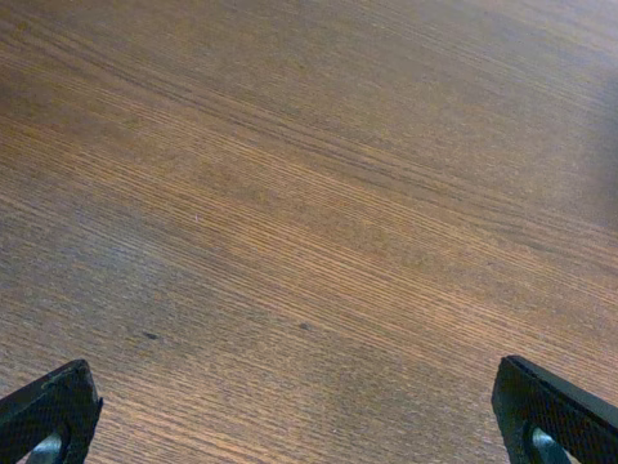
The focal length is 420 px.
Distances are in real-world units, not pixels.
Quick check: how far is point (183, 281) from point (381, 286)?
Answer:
10.7 cm.
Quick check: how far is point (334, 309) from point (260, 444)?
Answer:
7.3 cm.
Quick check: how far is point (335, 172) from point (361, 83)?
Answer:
9.3 cm.
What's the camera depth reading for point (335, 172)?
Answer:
26.8 cm.
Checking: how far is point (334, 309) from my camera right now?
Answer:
22.0 cm.
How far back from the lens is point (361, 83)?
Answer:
31.8 cm.
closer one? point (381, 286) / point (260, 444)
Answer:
Point (260, 444).
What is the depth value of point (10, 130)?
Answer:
23.4 cm.
